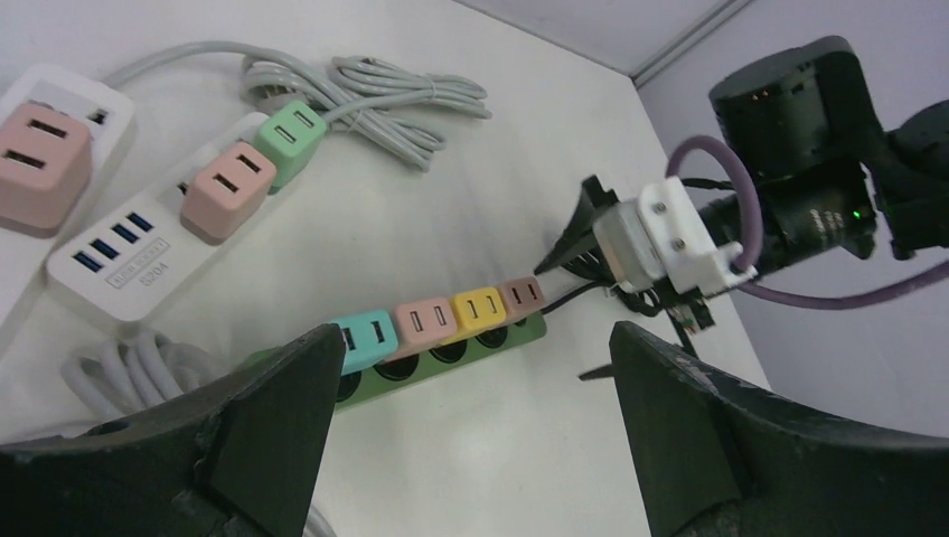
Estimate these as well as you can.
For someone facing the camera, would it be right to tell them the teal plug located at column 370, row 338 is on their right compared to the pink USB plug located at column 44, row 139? no
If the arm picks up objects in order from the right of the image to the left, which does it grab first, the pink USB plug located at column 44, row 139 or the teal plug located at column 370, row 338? the teal plug
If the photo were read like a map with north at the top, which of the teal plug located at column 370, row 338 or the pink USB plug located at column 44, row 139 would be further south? the teal plug
